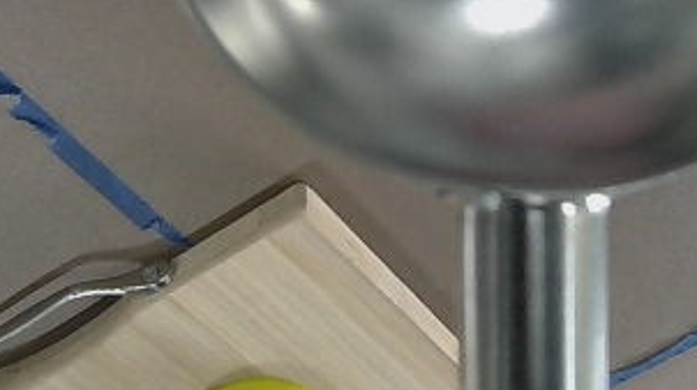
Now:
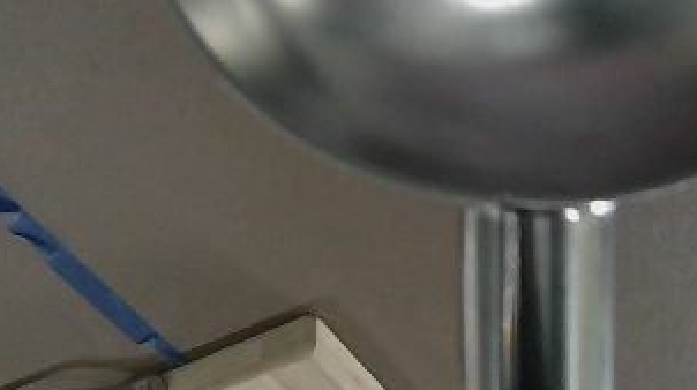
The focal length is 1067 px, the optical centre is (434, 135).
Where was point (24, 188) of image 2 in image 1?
[23, 70]
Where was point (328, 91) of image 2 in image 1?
moved
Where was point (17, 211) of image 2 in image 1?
[17, 93]
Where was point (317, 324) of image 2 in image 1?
[308, 191]
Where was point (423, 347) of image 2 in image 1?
[410, 210]
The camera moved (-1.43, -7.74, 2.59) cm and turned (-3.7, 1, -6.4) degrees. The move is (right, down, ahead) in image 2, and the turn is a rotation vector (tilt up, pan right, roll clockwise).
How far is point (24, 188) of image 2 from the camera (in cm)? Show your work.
In image 1: (23, 70)
Lens distortion: small
With the camera's turn undone = (23, 70) rotated by (3.7, -1, 6.4) degrees = (12, -47)
Disparity in y = -47 - 188 = -235 px
Pixels from centre = -47 - 135 = -182 px
Depth = (focal length · move down - pixels from centre · move ahead) / disparity = (1067 · (-7.74) - (-182) · 2.59) / (-235) = (-8258.58 - (-471.38)) / (-235) = -7787.2 / (-235) = 33.1 cm
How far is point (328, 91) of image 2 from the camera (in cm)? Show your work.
In image 1: it moved, so can't triangulate
Estimated depth ≈ 11.9 cm
